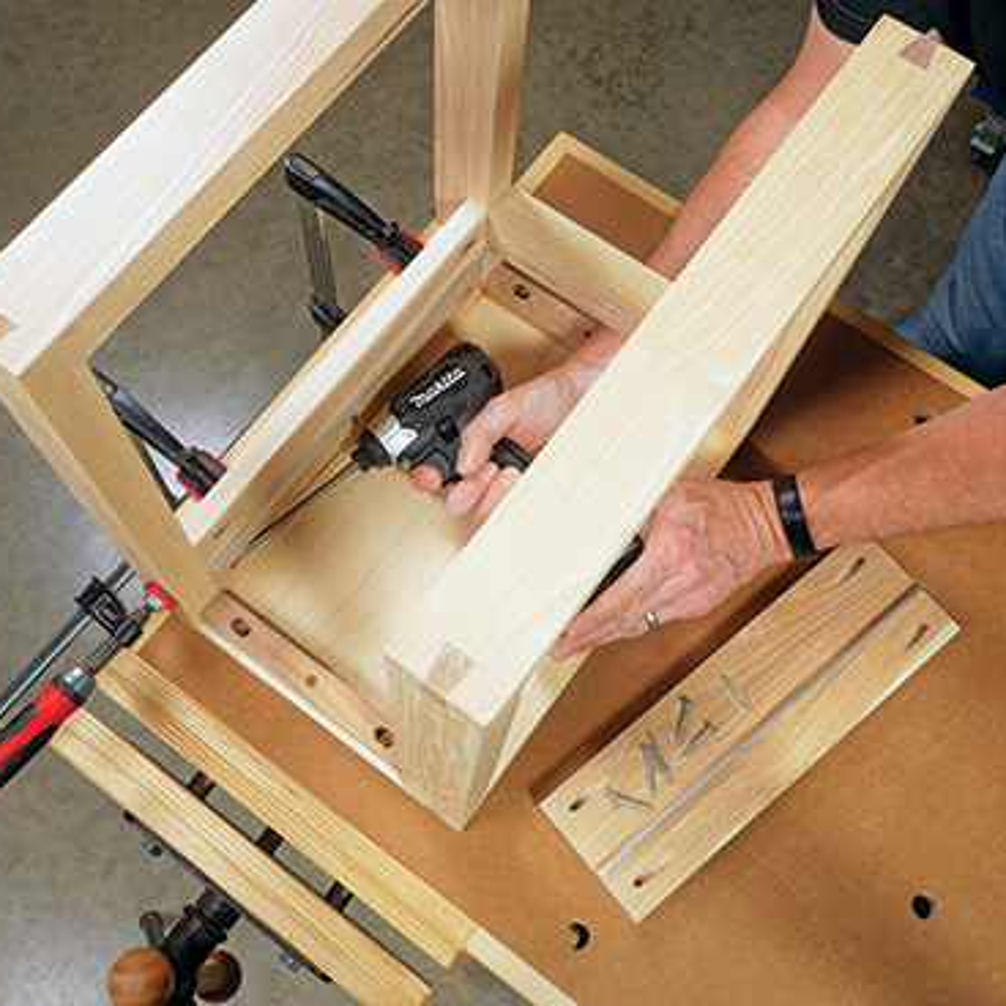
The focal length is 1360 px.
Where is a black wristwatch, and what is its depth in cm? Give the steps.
Location: (794, 518)
Opposite edges: (780, 477), (807, 559)
Span in pixels = √((807 - 780)² + (559 - 477)²) = 86 px
Real span ≈ 6.2 cm
Distance from the camera = focal length · real span / span in pixels = 1360 · 6.2 / 86 = 98.0 cm
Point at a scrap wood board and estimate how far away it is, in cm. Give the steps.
Location: (744, 725)
Opposite edges: (586, 862), (914, 583)
Span in pixels = √((914 - 586)² + (862 - 583)²) = 431 px
Real span ≈ 30.5 cm
Distance from the camera = focal length · real span / span in pixels = 1360 · 30.5 / 431 = 96.2 cm
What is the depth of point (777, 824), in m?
0.96
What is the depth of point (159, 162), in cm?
70.6
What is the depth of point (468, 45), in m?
0.87
